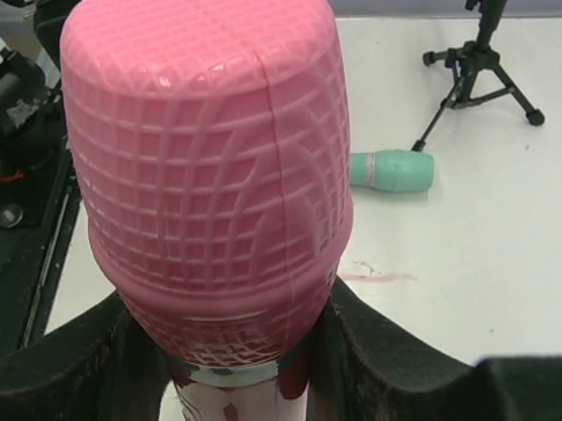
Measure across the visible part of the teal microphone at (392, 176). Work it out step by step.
Real span ≈ 4.3 cm
Endpoints: (392, 150), (392, 191)
Span in pixels = 191 − 150 = 41 px
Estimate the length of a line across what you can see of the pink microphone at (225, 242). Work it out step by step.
Real span ≈ 3.9 cm
Endpoints: (97, 258), (349, 227)
Span in pixels = √((349 − 97)² + (258 − 227)²) = 254 px
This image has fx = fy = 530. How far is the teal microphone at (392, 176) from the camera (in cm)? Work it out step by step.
Depth = focal length × real span ÷ span in pixels = 530 × 4.3 ÷ 41 = 55.6 cm
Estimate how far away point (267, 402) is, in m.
0.109
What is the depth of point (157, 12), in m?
0.067
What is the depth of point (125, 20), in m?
0.066
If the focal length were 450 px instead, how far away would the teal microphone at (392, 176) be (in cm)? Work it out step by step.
Depth = focal length × real span ÷ span in pixels = 450 × 4.3 ÷ 41 = 47.2 cm
